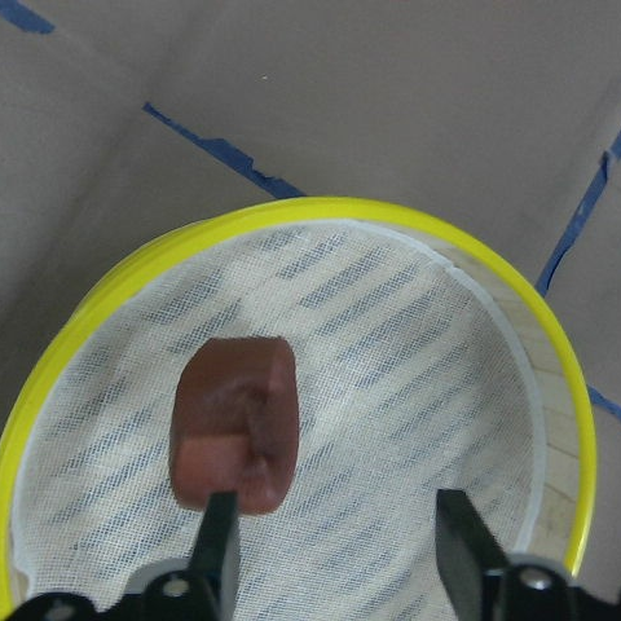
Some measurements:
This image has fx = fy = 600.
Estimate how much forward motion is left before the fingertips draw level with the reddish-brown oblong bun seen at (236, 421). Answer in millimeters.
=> Around 49 millimeters
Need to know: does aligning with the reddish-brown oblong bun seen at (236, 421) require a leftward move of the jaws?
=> Yes
